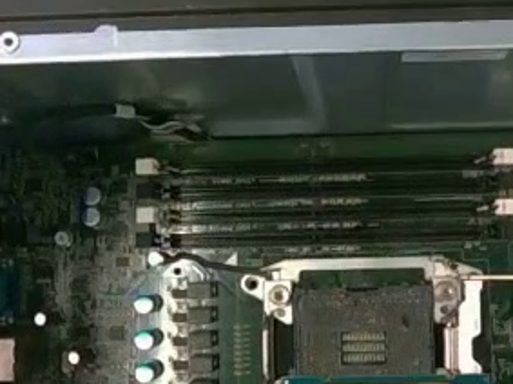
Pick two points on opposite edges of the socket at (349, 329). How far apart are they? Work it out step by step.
True span: about 5.8 cm
Opposite edges: (295, 331), (433, 328)
Span in the image = sqrt((433 - 295)^2 + (331 - 328)^2) = 138 px
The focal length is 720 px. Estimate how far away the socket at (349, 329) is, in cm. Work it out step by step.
Depth = focal length * true span / span in the image = 720 * 5.8 / 138 = 30.3 cm
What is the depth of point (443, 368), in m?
0.301
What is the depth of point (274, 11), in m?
0.164
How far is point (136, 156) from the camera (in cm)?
31.4
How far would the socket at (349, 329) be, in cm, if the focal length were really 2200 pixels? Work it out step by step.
Depth = focal length * true span / span in the image = 2200 * 5.8 / 138 = 92.5 cm
